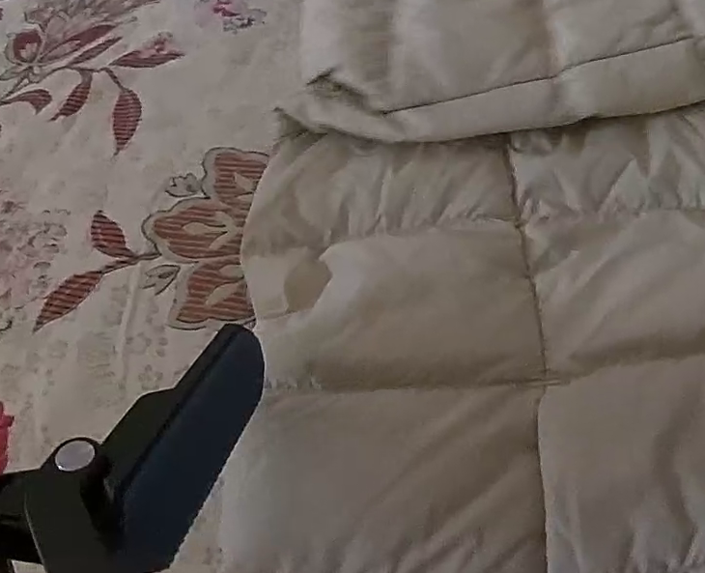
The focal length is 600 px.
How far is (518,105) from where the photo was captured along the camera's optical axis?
153 mm

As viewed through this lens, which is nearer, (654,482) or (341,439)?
(654,482)

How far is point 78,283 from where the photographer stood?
0.185 metres

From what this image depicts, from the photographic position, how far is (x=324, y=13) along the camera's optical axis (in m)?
0.181

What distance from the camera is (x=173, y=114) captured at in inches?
8.37

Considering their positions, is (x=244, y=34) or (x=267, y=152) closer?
(x=267, y=152)

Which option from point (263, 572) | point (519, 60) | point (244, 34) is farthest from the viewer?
point (244, 34)

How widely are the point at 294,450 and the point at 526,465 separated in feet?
0.157

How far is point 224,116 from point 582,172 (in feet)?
0.409

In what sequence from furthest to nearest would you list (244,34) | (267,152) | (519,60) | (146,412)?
(244,34)
(267,152)
(519,60)
(146,412)

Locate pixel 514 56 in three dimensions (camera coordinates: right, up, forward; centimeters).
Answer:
(4.5, 6.5, 15.5)

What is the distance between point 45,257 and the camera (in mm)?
194

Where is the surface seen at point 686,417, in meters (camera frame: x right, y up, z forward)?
(0.063, -0.029, 0.104)

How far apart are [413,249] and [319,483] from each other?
6.1 centimetres

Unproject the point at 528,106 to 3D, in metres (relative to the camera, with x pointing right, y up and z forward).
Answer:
(0.048, 0.049, 0.152)

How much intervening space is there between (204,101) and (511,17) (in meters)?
0.115

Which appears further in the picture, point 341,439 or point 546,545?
point 341,439

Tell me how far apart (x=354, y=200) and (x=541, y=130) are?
0.181 ft

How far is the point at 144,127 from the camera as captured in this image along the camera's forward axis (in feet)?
0.707

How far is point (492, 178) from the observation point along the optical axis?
5.96 inches

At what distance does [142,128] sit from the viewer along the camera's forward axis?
0.215 m

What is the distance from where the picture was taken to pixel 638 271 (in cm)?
12.8

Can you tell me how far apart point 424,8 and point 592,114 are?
0.209 ft
